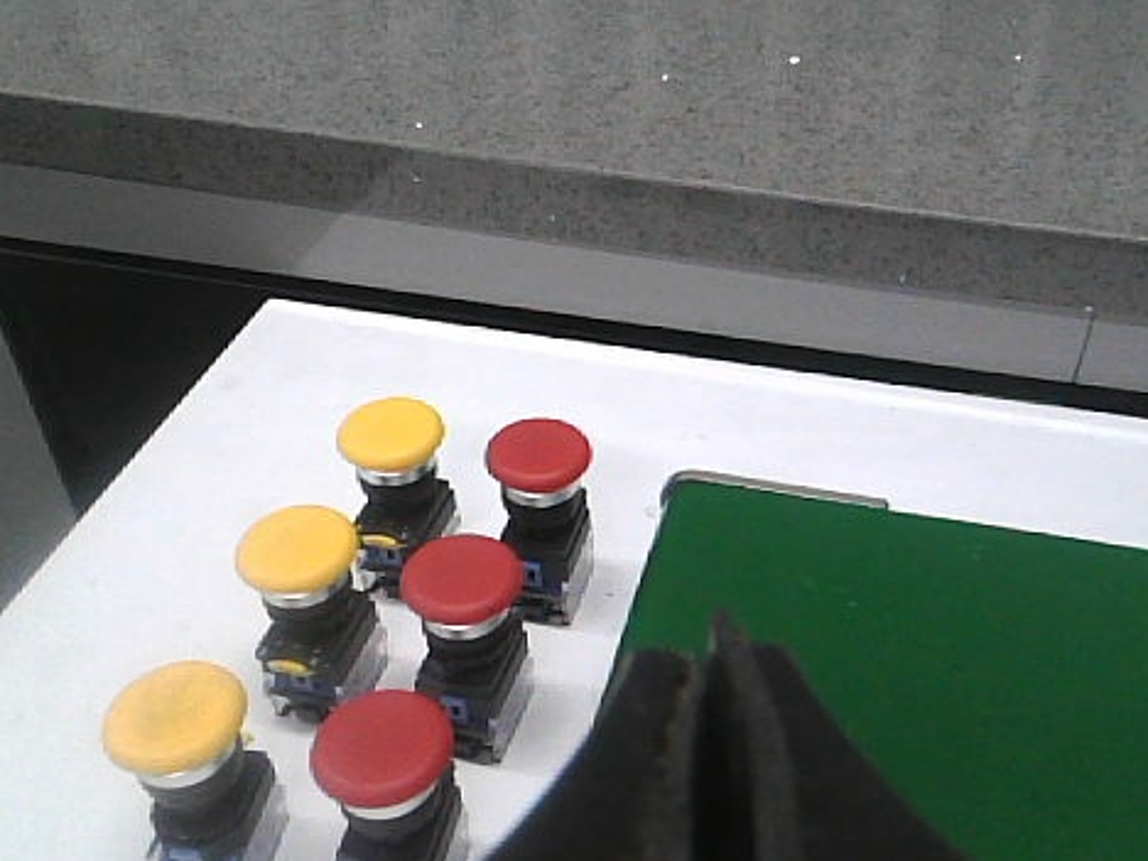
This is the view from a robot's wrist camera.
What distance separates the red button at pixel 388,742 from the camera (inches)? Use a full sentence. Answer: The camera is separated from the red button at pixel 388,742 by 13.3 in.
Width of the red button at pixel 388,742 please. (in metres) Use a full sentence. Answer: The real width of the red button at pixel 388,742 is roughly 0.038 m.
